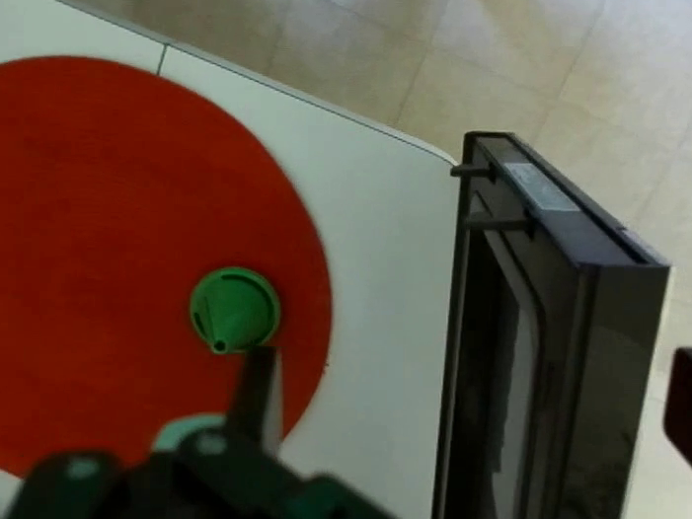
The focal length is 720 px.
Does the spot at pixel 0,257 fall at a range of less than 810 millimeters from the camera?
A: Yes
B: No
A: Yes
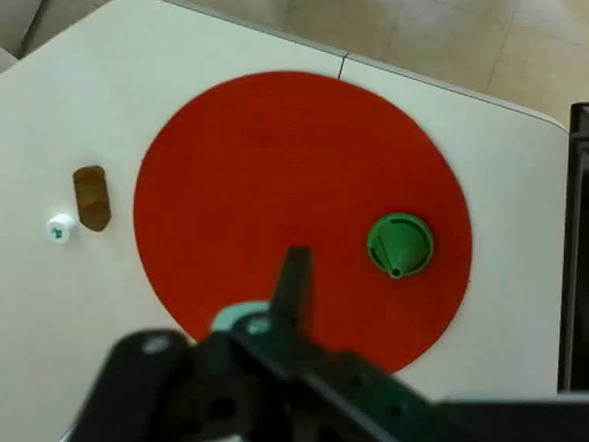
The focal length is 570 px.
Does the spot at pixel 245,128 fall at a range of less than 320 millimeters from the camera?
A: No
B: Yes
A: No
